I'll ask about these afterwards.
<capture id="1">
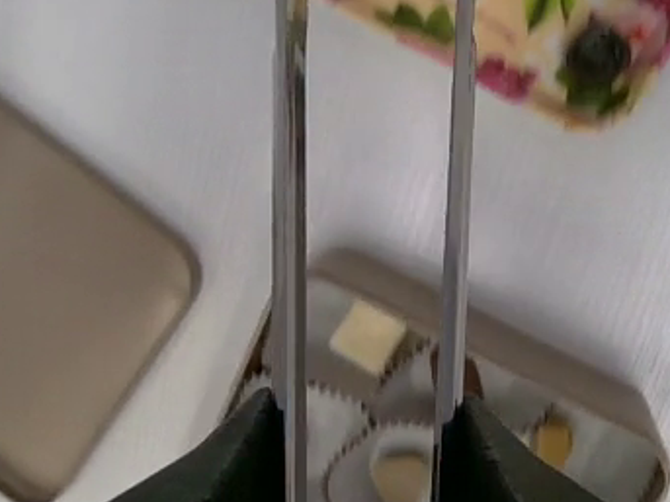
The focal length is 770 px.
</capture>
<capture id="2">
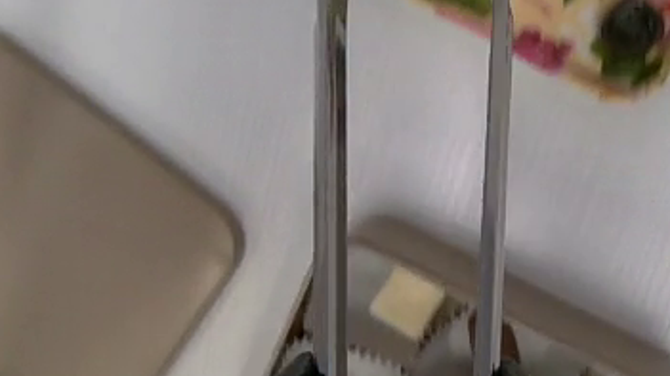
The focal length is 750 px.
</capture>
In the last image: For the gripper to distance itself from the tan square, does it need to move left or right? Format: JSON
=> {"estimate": "right"}
